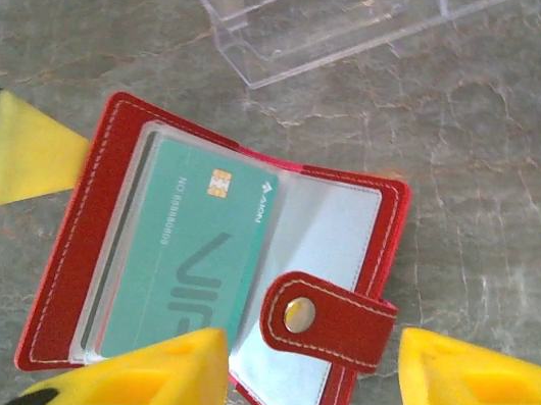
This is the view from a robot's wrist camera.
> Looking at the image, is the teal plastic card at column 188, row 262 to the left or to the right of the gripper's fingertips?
Left.
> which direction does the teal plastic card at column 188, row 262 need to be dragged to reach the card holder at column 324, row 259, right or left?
Right.
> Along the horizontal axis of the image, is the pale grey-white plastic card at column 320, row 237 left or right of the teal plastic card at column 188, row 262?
Right.
